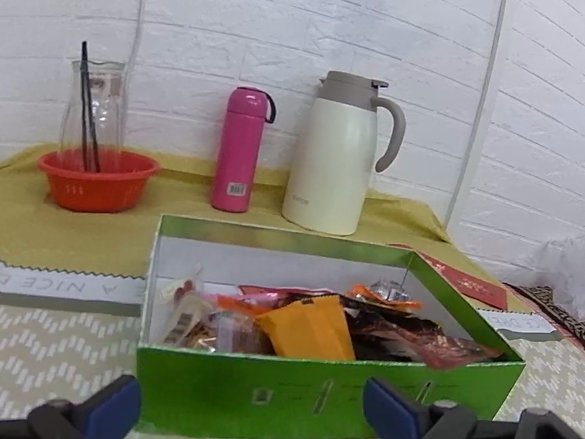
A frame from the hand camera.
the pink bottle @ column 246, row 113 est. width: 6 cm
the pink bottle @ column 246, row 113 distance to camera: 62 cm
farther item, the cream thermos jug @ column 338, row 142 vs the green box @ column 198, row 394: the cream thermos jug
